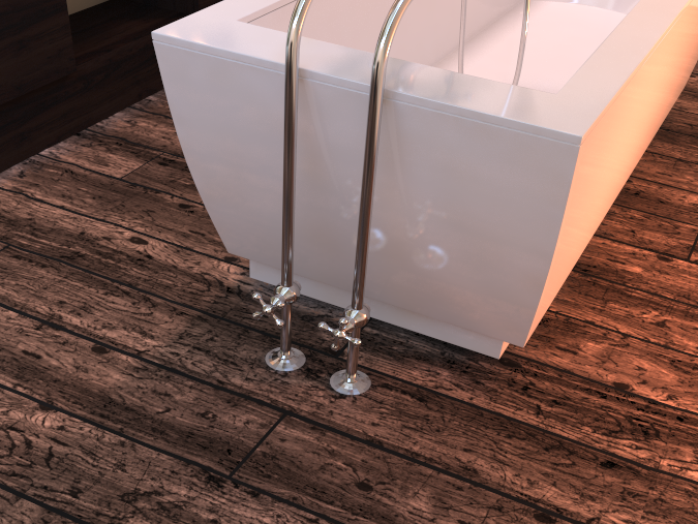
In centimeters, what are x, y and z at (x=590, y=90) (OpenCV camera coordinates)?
(41, -29, 157)

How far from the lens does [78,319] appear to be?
2.05 m

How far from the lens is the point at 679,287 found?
7.53ft

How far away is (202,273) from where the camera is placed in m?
2.23

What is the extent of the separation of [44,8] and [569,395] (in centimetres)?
172

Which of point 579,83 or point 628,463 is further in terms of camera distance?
point 628,463

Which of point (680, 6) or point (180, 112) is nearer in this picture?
point (180, 112)

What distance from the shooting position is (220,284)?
7.21 feet

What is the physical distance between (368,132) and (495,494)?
705mm

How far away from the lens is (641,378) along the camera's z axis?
6.51 feet

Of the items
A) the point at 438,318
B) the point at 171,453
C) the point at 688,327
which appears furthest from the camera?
the point at 688,327

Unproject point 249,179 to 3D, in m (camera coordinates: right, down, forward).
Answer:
(-0.20, -0.16, 1.85)

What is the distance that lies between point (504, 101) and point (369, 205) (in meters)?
0.29

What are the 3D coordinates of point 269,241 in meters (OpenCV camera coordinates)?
(-0.17, -0.04, 2.01)

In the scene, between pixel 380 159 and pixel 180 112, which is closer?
pixel 380 159

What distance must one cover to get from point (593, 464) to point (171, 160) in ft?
5.10

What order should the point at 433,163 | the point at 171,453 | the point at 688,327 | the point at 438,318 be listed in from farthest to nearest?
1. the point at 688,327
2. the point at 438,318
3. the point at 171,453
4. the point at 433,163

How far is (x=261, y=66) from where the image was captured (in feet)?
5.30

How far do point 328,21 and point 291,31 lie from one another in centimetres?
60

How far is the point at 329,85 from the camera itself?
61.8 inches

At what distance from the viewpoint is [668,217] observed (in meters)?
2.60

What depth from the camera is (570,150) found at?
1429 millimetres

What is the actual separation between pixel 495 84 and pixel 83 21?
1.95m
